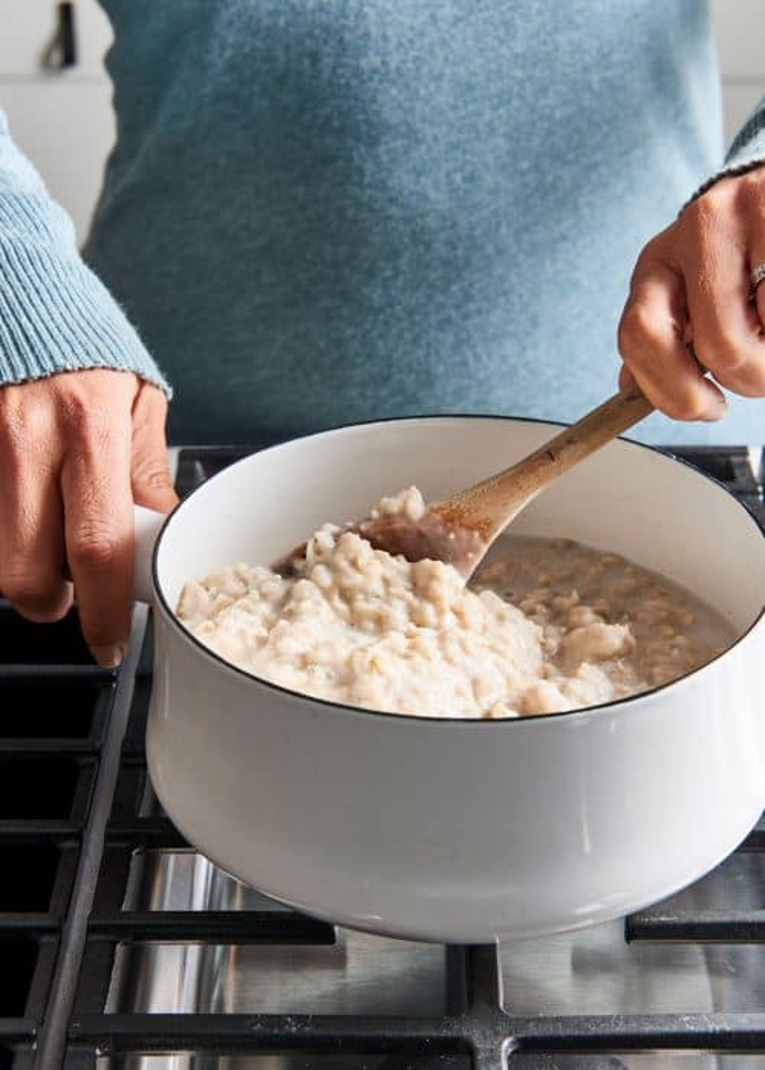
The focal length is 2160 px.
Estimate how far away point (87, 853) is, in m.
0.767
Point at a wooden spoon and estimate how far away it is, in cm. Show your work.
Position in the image: (491, 496)
Edges: (280, 572), (651, 407)
Apparent span = √((651 − 280)² + (572 − 407)²) = 406 px
Physical span ≈ 15.5 cm
Distance from the camera = focal length × physical span ÷ apparent span = 2160 × 15.5 ÷ 406 = 82.5 cm
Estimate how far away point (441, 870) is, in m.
0.684
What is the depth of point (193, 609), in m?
0.800
